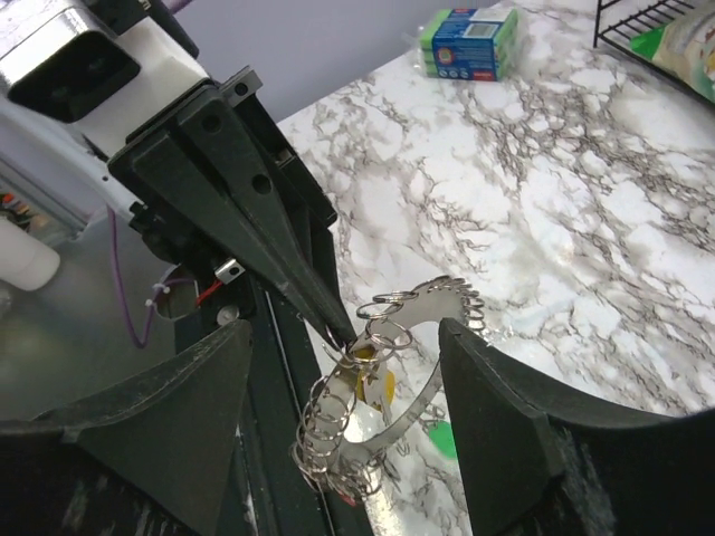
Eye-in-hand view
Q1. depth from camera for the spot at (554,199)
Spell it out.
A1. four hundred seventy-three millimetres

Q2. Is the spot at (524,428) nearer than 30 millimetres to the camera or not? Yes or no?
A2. no

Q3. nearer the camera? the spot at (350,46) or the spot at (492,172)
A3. the spot at (492,172)

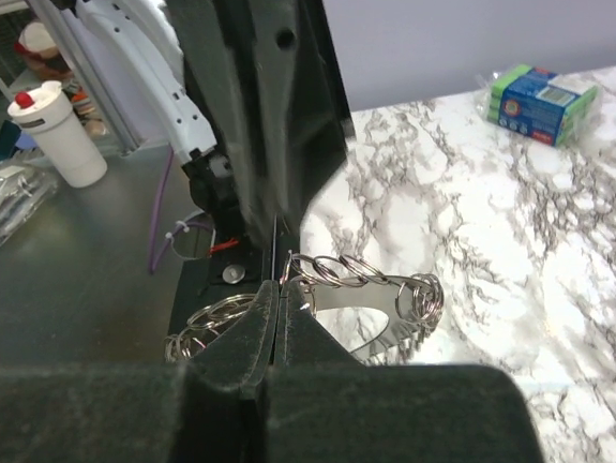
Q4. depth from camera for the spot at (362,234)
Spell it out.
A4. five hundred fifty-seven millimetres

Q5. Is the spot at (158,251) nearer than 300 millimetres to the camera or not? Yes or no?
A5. no

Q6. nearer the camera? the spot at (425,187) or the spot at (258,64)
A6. the spot at (258,64)

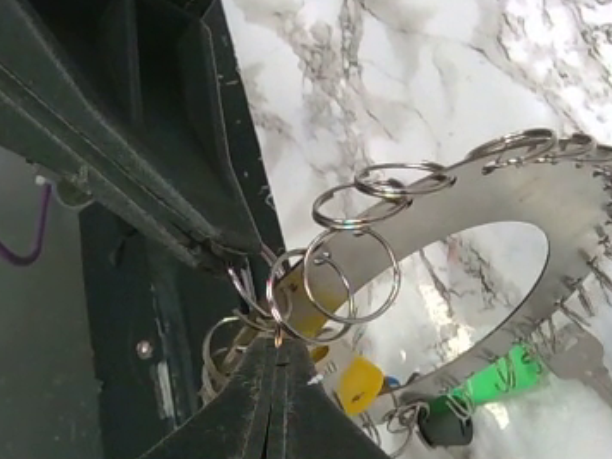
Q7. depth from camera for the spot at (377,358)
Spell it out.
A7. three hundred forty-one millimetres

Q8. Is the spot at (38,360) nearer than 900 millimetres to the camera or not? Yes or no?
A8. yes

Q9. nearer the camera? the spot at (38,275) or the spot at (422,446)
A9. the spot at (422,446)

